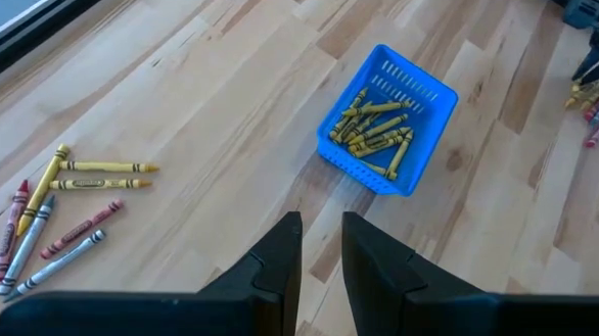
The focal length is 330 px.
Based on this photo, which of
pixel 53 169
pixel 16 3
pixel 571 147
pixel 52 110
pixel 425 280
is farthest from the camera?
pixel 571 147

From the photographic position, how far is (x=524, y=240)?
409 millimetres

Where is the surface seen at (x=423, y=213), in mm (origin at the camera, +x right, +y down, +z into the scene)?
(146, 54, 392)

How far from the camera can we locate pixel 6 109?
0.331 m

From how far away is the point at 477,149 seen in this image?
0.442m

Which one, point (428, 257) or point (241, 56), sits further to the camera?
point (241, 56)

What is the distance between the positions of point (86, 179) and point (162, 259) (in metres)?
0.112

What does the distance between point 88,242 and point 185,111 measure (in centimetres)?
16.5

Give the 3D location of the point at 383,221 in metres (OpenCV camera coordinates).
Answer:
(0.096, 0.061, 0.379)

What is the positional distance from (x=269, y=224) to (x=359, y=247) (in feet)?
0.905

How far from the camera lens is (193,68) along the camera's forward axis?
39.3 centimetres

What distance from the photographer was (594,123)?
0.504m

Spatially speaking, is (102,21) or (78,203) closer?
(78,203)

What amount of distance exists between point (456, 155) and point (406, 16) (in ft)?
0.742

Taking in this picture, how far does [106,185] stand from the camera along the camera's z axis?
32.4cm

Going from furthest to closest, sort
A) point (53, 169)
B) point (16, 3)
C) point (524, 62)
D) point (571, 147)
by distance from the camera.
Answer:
1. point (524, 62)
2. point (571, 147)
3. point (16, 3)
4. point (53, 169)

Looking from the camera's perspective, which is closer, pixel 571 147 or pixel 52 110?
pixel 52 110

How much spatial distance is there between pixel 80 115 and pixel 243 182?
187 millimetres

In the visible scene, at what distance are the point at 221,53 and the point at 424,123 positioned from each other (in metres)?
0.267

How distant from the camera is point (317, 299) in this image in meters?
0.334

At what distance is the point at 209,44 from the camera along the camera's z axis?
40.9 cm

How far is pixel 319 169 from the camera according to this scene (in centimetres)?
38.3

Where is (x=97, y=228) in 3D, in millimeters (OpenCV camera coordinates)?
(-195, 58, 313)
